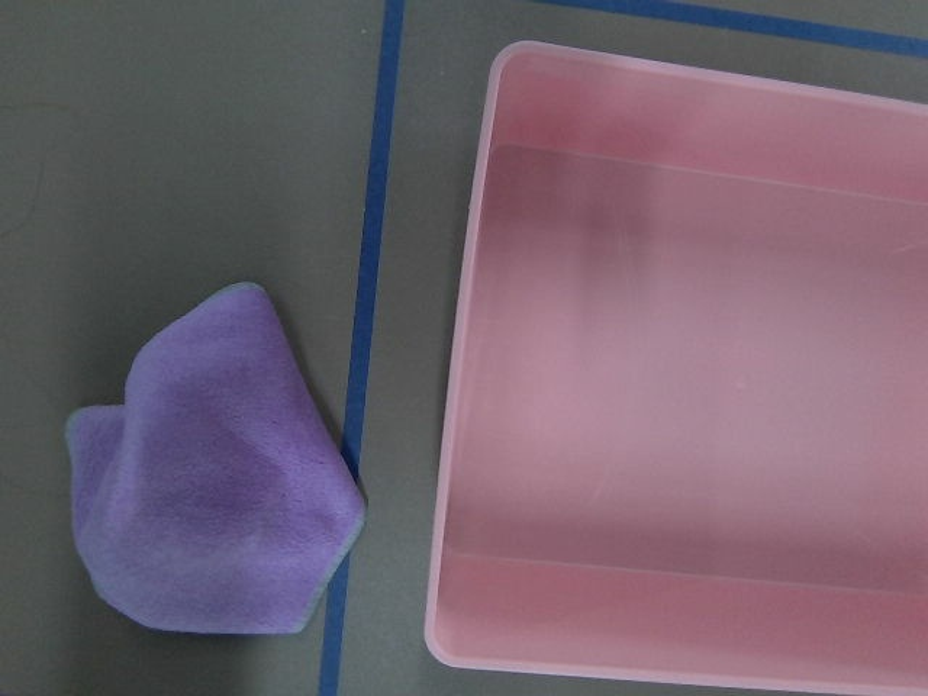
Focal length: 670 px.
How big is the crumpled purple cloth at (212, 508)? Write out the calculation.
Physical span ≈ 15.3 cm
Opposite edges: (139, 351), (271, 634)
Span in pixels = sqrt((271 - 139)^2 + (634 - 351)^2) = 312 px
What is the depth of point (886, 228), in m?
0.369
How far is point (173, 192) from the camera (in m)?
0.342
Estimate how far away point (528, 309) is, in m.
0.355
